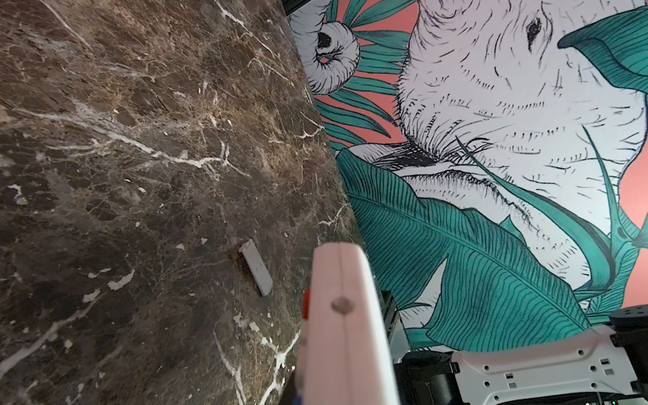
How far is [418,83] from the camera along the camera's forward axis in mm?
732

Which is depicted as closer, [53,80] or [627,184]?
[53,80]

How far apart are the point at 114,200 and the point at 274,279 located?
0.646ft

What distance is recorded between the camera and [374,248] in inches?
31.93

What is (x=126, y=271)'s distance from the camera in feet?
0.783

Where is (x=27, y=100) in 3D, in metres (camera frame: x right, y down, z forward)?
(-0.195, -0.063, 0.217)

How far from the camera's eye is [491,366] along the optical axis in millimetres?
409

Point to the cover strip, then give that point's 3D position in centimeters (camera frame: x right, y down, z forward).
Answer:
[256, 266], at (-7.6, 6.7, 36.1)

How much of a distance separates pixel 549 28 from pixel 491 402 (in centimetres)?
65.8

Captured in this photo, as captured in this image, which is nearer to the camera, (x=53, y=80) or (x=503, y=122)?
(x=53, y=80)

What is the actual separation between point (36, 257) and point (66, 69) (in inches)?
5.35

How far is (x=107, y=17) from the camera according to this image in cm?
29.6

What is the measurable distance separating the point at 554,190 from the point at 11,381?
0.812 m

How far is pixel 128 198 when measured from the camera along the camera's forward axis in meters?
0.258

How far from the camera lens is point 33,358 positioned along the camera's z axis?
179 mm

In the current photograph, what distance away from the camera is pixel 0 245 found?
0.598ft

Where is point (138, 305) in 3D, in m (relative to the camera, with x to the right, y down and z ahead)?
(-0.136, 0.071, 0.238)

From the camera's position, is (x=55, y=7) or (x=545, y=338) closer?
(x=55, y=7)
